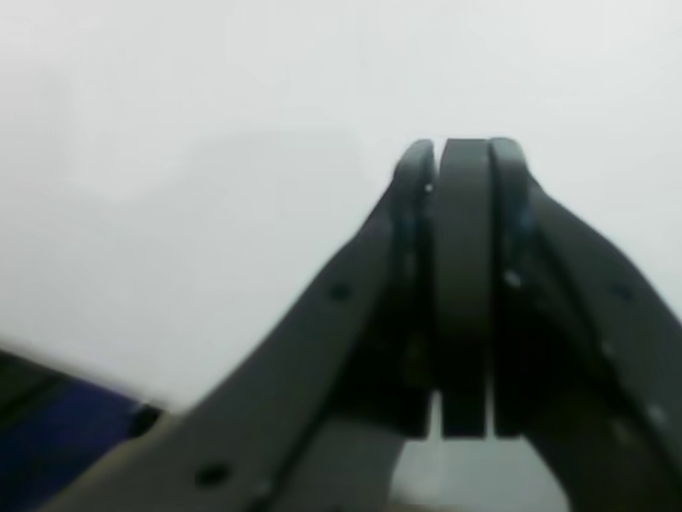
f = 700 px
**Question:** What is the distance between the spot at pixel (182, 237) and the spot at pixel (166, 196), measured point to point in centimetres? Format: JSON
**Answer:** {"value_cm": 1.0}

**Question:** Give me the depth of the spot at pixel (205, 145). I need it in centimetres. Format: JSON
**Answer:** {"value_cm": 16.7}

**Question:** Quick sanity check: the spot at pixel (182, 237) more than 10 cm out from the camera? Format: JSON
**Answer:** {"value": true}

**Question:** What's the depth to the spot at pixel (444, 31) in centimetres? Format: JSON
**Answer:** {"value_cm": 14.6}

